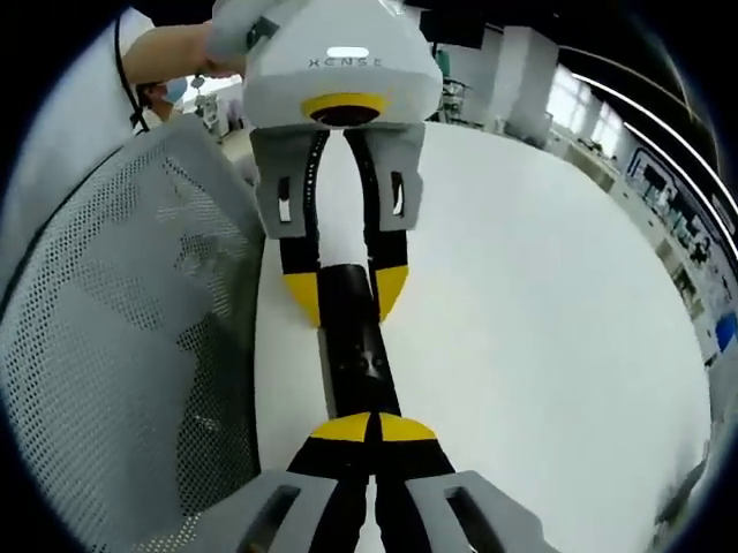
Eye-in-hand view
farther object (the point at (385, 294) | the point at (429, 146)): the point at (429, 146)
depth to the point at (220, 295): 19.2 cm
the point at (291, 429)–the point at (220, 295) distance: 13.3 cm
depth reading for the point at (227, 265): 20.8 cm
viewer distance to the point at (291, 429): 14.1 cm
